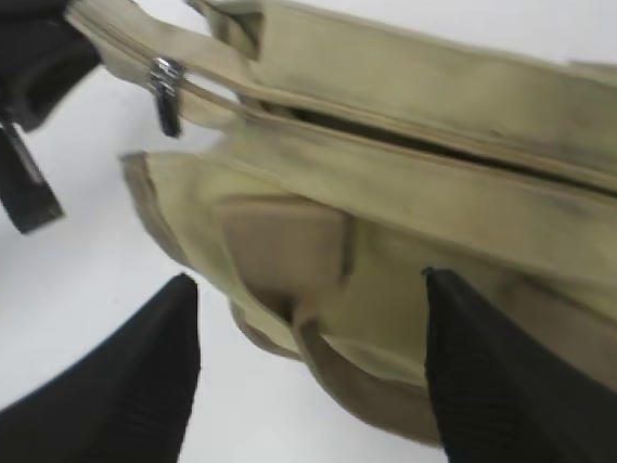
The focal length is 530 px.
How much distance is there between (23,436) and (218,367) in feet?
1.037

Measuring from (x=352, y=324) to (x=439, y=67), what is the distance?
0.386 ft

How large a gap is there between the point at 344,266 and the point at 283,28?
0.111 meters

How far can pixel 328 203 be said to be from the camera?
206 millimetres

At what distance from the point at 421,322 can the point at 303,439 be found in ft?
0.553

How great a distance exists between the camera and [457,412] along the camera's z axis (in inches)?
3.96

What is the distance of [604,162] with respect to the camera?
0.206m

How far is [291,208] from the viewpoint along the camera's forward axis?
21.0 cm

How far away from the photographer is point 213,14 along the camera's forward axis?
253mm

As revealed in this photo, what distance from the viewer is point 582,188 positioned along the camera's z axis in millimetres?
207

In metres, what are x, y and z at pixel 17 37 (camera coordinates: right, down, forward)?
(-0.137, -0.092, 0.251)

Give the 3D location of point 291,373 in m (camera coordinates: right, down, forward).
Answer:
(-0.012, 0.095, 0.364)

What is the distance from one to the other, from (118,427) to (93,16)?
0.216m

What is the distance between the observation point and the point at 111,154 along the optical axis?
0.481 metres

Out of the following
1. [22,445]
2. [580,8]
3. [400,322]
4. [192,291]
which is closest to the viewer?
[22,445]

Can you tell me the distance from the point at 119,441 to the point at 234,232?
0.148m

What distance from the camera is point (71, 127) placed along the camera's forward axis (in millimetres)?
497

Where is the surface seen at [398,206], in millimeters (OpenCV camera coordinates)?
(35, -10, 206)

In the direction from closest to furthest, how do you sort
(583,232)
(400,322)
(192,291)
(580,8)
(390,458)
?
(192,291) < (583,232) < (400,322) < (390,458) < (580,8)

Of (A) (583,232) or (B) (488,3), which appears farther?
(B) (488,3)

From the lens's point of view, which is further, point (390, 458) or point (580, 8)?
point (580, 8)

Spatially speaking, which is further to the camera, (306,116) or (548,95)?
(306,116)

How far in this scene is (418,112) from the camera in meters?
0.223
